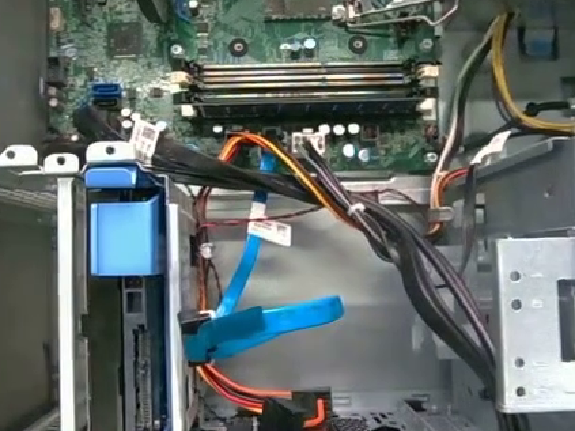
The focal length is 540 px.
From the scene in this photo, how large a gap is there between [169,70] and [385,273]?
0.619ft

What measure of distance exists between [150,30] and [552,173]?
247 mm

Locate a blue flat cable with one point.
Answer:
(263,318)

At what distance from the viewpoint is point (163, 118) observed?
334 mm

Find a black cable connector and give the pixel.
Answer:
[288,420]

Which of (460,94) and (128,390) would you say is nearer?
(128,390)

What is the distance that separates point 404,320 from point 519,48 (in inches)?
7.55

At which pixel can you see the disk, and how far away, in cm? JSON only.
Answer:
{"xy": [143, 373], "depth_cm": 19.2}

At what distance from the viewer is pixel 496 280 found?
0.627ft

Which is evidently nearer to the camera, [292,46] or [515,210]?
[515,210]

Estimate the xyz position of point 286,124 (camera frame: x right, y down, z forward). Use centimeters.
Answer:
(-0.1, -5.4, 32.6)

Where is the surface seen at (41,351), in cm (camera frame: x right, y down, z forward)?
(-14.6, 8.0, 30.8)

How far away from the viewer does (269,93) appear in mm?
329

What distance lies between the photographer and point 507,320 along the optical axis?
0.620 feet

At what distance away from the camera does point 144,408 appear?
0.191 meters

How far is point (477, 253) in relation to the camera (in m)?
0.284

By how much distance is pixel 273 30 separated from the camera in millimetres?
343

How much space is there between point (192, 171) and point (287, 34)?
126 millimetres

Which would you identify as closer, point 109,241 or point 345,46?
point 109,241

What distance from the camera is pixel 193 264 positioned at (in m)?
0.252
